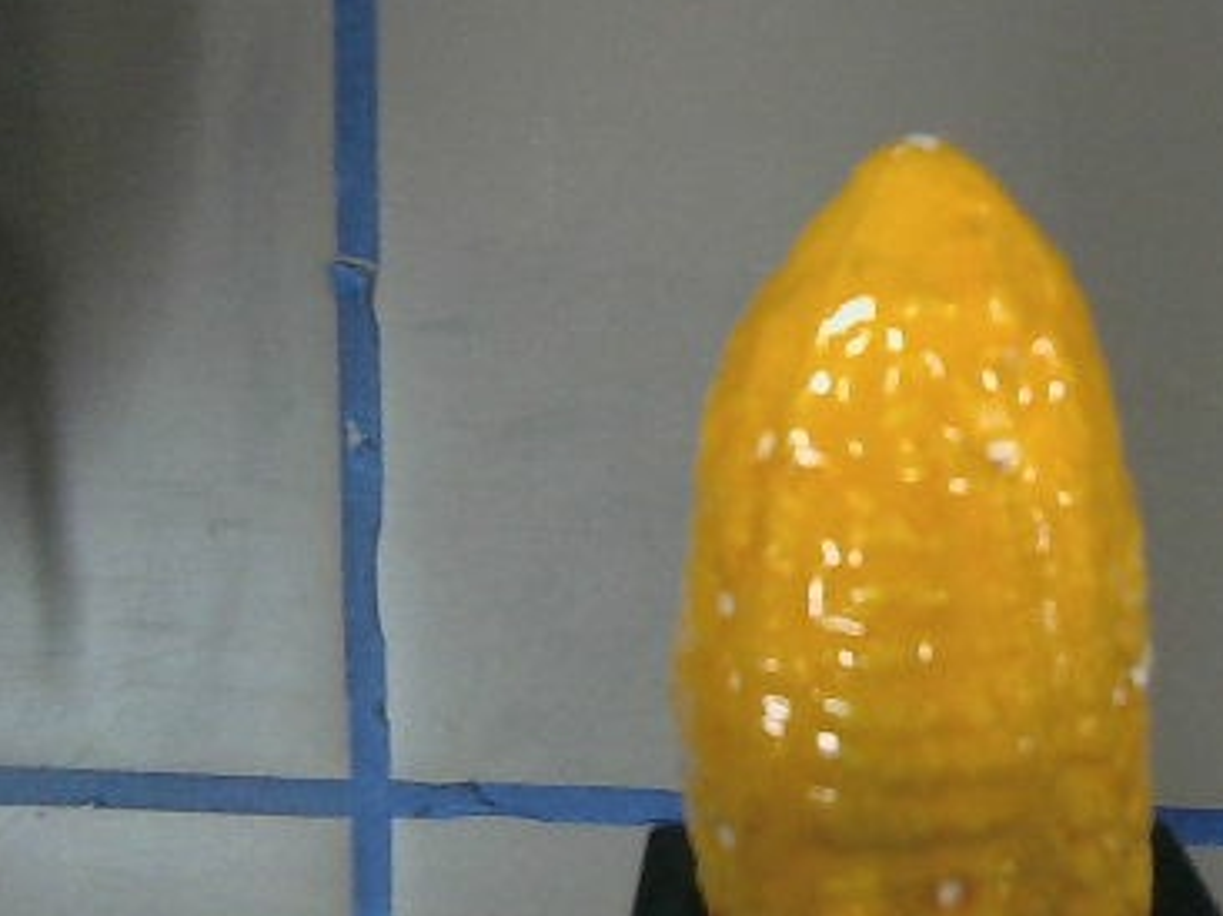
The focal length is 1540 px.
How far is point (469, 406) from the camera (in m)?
0.367
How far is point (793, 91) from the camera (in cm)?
35.4
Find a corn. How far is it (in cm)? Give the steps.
Position in the image: (910, 643)
Endpoints: (680, 648), (1144, 648)
Apparent size = 1144 - 680 = 464 px
Real size: about 4.5 cm
Distance = focal length * real size / apparent size = 1540 * 4.5 / 464 = 14.9 cm
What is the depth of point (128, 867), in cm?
38.7
